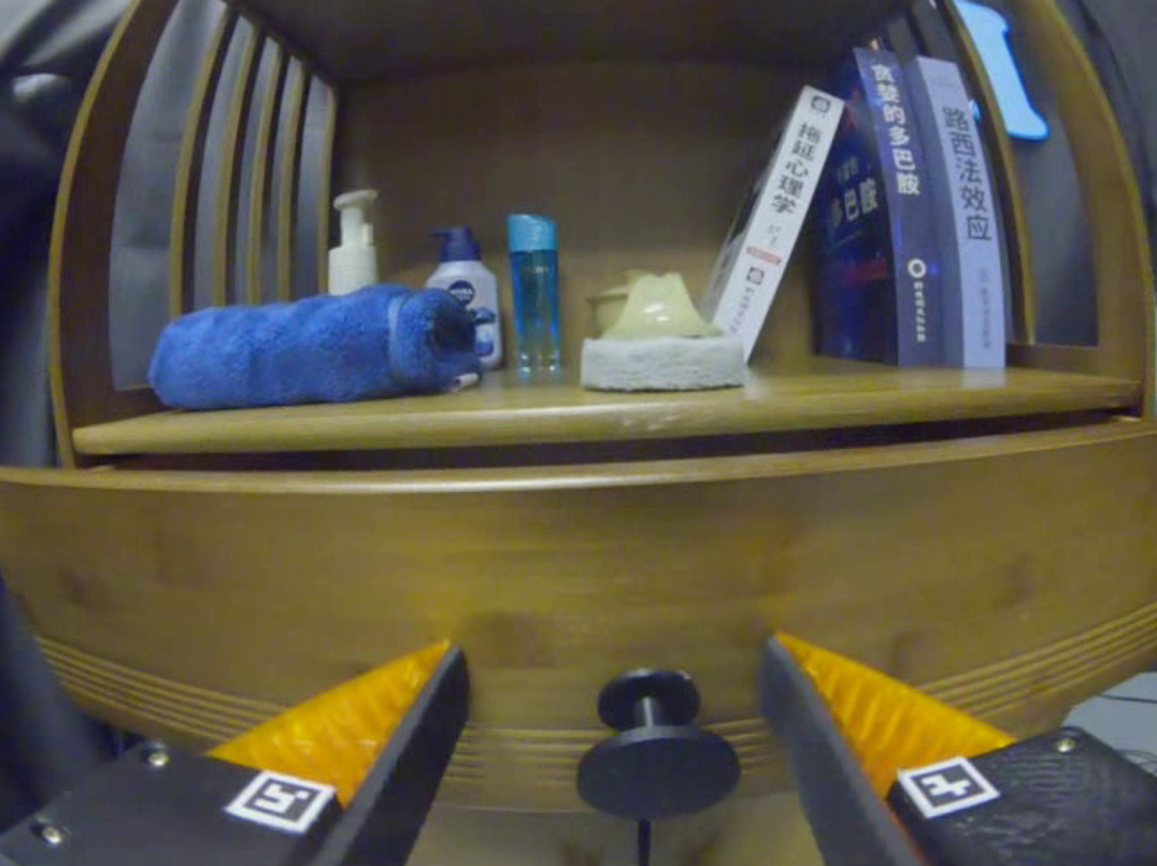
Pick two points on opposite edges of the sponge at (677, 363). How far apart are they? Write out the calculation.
True size ≈ 6.8 cm
Opposite edges: (581, 366), (743, 361)
Size in pixels = √((743 - 581)² + (366 - 361)²) = 162 px
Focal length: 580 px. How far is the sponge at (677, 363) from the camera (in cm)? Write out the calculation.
Distance from the camera = focal length · true size / size in pixels = 580 · 6.8 / 162 = 24.3 cm
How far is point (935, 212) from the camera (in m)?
0.32
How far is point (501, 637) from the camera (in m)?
0.15
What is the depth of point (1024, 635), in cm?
15.9
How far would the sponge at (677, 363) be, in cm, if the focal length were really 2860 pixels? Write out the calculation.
Distance from the camera = focal length · true size / size in pixels = 2860 · 6.8 / 162 = 120.0 cm
